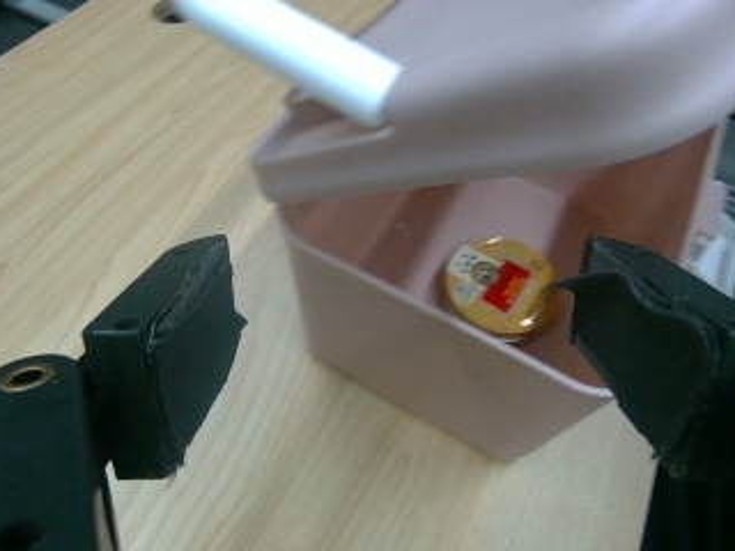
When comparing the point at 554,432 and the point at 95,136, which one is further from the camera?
the point at 95,136

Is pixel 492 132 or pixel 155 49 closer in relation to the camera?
pixel 492 132

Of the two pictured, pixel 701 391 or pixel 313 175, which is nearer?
pixel 701 391

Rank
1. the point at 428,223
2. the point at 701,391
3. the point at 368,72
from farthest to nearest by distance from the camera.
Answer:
the point at 428,223, the point at 368,72, the point at 701,391

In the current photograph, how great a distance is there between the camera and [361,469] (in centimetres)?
27.2

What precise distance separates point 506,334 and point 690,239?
0.115 meters

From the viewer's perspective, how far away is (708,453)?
0.244ft

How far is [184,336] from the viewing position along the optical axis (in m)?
0.080

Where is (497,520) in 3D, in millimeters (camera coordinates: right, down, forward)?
(68, 129, 261)

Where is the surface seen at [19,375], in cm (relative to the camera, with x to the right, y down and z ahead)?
(-4.8, 1.4, 6.9)

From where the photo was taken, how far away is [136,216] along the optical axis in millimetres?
356

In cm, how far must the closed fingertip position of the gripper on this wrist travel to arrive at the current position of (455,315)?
20.2

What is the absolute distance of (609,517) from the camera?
263 mm

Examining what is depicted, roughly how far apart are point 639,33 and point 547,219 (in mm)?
280

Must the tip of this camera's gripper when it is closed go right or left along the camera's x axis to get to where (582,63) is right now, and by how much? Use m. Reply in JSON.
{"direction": "right", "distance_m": 0.034}

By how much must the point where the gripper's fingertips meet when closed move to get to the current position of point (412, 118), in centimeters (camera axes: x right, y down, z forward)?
(0.2, -4.3, 1.8)

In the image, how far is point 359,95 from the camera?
133 mm

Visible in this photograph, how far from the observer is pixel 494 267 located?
1.035 feet

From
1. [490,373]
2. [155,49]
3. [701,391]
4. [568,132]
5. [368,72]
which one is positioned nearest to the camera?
[701,391]

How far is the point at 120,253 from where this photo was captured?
0.339 m

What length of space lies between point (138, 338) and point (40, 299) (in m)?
0.307

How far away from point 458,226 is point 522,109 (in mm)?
249

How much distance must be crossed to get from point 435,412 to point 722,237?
160 mm

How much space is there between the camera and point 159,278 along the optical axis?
0.086 meters

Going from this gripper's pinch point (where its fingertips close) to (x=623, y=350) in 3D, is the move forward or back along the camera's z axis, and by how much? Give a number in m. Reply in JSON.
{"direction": "back", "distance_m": 0.023}

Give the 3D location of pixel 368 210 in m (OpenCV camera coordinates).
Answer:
(0.001, -0.044, 0.337)
